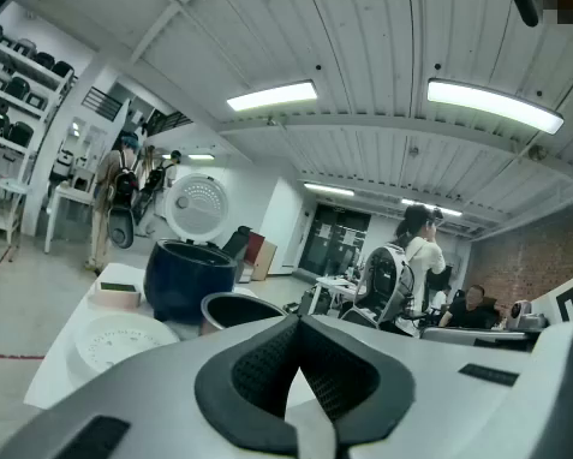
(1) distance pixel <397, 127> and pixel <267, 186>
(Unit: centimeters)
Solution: 286.1
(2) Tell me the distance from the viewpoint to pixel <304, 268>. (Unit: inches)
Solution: 199.3
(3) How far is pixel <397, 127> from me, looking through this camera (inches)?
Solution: 68.4
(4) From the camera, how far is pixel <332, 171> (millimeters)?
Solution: 3923
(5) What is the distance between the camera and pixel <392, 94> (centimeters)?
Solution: 148.6
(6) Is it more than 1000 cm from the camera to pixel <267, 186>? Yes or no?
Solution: No
